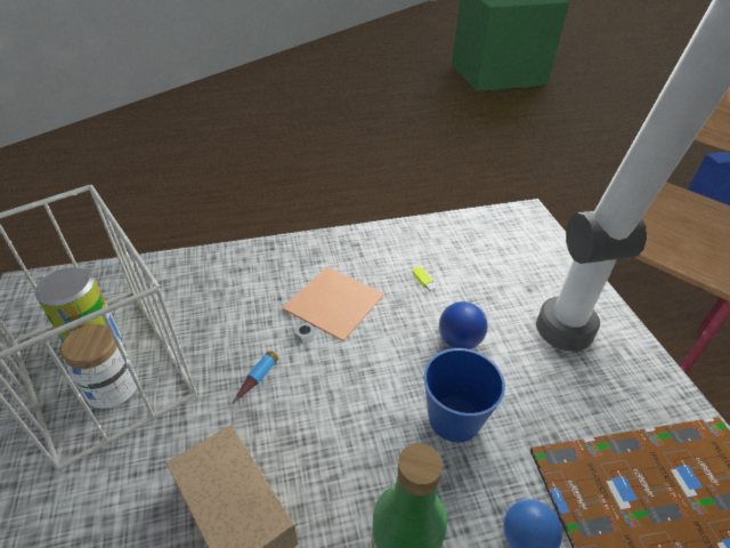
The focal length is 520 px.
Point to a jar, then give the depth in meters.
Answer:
(98,367), 0.595 meters

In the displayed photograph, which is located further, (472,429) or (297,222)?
(297,222)

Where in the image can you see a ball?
(463,325)

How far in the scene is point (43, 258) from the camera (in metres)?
2.052

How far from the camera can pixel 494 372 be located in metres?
0.604

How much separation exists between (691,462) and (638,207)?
30.2 cm

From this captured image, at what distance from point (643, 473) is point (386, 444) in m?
0.292

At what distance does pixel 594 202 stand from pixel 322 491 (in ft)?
7.247

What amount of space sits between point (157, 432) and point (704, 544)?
609mm

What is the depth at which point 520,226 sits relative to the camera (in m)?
0.929

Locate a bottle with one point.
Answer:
(412, 504)

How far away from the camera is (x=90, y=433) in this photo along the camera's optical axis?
62.0 centimetres

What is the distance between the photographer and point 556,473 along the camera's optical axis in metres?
0.584

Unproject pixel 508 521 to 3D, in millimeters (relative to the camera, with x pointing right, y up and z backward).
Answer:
(142, -245, -515)

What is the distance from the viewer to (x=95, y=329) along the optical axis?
2.017ft

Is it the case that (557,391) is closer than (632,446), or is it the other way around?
(632,446)

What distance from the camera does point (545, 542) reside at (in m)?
0.493

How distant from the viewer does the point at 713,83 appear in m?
0.443

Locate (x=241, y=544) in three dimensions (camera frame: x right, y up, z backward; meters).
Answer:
(-0.115, -0.251, -0.484)

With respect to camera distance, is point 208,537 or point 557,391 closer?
point 208,537
